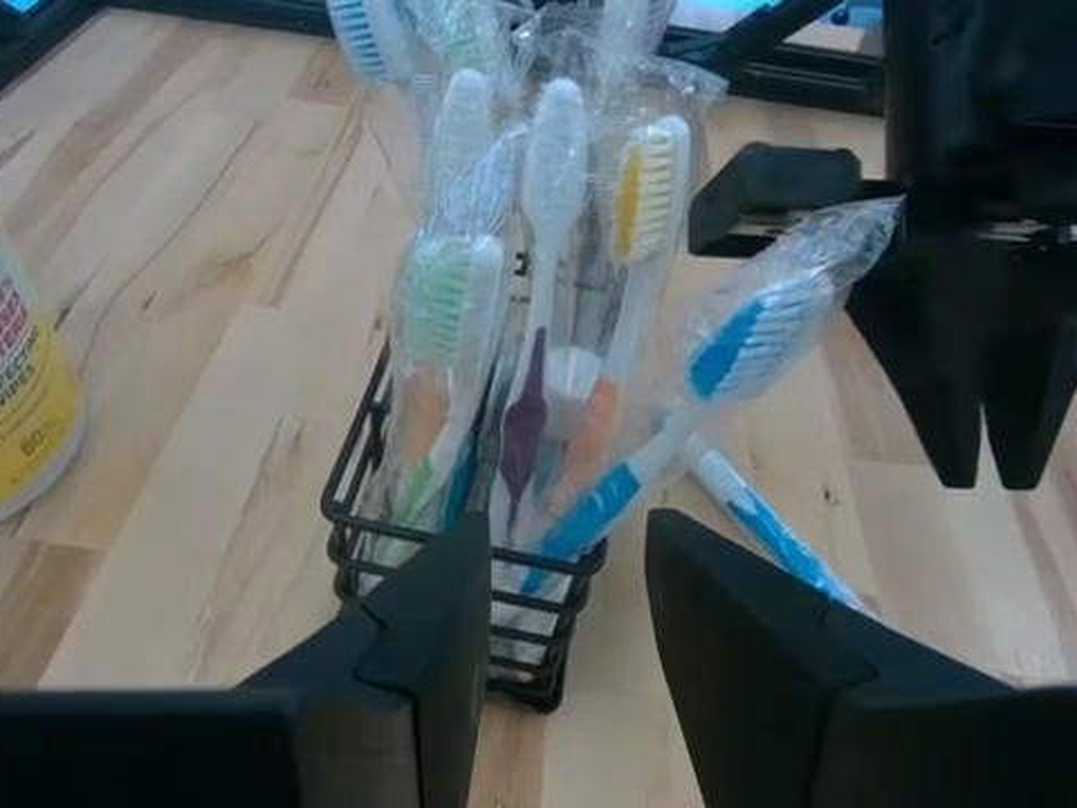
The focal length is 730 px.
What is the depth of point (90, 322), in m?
0.360
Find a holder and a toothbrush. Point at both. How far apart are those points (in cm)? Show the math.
Holder: pixel (528, 681), depth ≈ 24.8 cm
Toothbrush: pixel (557, 153), depth ≈ 15.2 cm
Difference in the image plane ≈ 14.6 cm
Depth difference = 24.8 − 15.2 = 9.6 cm
Total distance = √(difference in the image plane² + depth difference²) = √(14.6² + 9.6²) = 17.5 cm
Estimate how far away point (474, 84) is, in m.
0.151
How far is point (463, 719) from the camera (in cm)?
7.9
